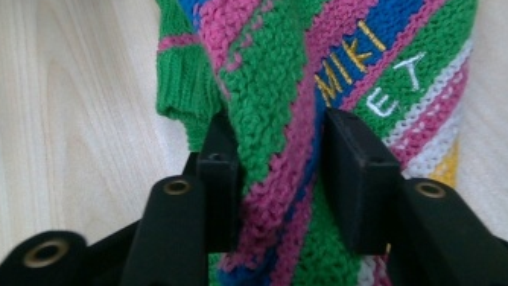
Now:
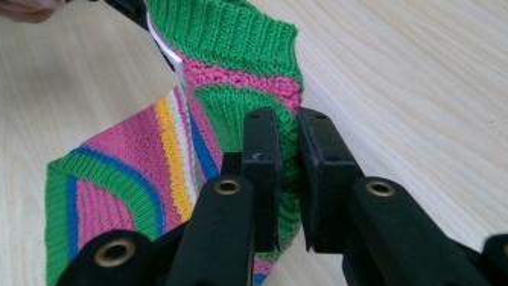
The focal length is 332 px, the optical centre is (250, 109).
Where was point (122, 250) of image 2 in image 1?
on the gripper
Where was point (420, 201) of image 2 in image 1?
out of view
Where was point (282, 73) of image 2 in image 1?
moved
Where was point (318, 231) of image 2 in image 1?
on the gripper
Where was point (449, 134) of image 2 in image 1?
out of view
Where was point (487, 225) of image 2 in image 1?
out of view
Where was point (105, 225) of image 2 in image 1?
hidden
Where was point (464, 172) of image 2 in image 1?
out of view
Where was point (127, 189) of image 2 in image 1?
hidden
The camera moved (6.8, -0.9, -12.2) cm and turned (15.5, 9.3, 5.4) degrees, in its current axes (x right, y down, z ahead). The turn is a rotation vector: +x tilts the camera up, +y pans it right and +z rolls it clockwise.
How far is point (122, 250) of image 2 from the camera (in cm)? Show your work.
In image 1: it moves with the camera, so can't triangulate
Depth by eye ≈ 5.8 cm
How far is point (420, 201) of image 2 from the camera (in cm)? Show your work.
In image 1: out of view, so can't triangulate
Depth by eye ≈ 21.9 cm
